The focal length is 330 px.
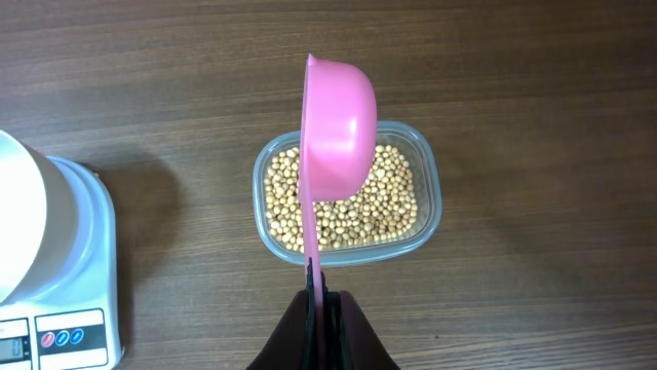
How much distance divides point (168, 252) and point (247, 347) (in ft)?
0.422

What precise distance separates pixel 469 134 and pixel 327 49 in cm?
18.8

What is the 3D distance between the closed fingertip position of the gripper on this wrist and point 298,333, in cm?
2.9

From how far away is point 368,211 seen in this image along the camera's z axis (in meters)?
0.314

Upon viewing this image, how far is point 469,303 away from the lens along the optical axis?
0.338m

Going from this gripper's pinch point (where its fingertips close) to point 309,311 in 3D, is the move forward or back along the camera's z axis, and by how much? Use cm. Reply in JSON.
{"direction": "back", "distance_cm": 1.7}

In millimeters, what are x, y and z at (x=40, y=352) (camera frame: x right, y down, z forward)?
(-274, 161, 318)

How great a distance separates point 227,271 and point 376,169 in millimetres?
186

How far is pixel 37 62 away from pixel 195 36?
0.189 m

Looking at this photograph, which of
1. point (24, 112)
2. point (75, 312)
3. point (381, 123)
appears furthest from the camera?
point (24, 112)

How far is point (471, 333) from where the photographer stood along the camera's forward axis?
33.3 cm

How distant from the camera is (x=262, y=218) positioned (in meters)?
0.281

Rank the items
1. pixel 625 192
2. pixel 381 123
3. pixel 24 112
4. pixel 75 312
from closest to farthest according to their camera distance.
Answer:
pixel 381 123 < pixel 75 312 < pixel 625 192 < pixel 24 112

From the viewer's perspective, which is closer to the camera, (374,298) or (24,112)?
(374,298)

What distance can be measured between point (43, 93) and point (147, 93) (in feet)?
0.402

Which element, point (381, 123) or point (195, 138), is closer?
point (381, 123)

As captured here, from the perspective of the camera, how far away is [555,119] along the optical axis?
14.61 inches

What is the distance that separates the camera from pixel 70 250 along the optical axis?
0.301 metres

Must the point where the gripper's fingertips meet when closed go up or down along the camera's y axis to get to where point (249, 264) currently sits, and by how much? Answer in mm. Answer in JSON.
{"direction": "down", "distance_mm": 48}

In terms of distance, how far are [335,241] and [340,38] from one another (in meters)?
0.242

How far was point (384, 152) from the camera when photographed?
32.5cm

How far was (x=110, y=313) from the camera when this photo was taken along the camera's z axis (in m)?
0.322

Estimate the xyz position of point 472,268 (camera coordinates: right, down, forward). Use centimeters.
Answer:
(15.4, 8.7, 34.4)

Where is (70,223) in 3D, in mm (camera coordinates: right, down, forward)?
(-228, 35, 294)

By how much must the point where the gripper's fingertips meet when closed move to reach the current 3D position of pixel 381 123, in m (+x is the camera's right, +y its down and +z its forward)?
(0.050, -0.089, 0.200)

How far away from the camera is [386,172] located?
32.4 cm
